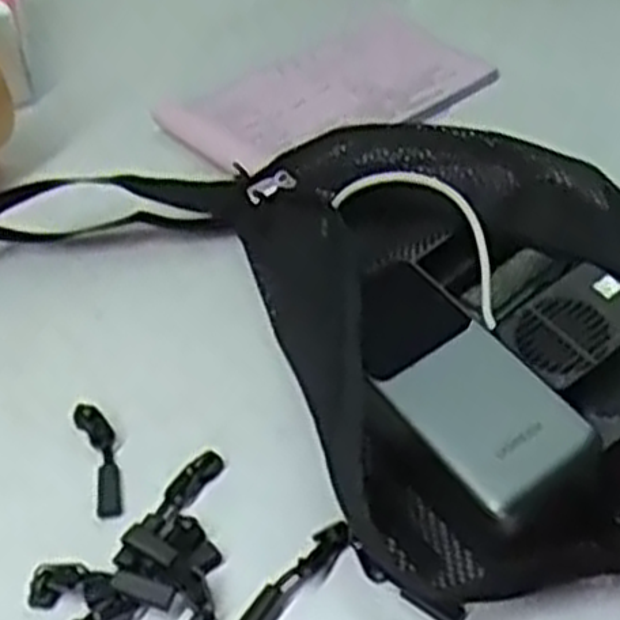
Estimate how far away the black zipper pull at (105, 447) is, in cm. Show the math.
Opposite edges: (88, 404), (117, 517)
True size ≈ 4.9 cm
Size in the image = √((117 − 88)² + (517 − 404)²) = 117 px
Focal length ≈ 1030 px
Depth = focal length × true size ÷ size in the image = 1030 × 4.9 ÷ 117 = 43.1 cm
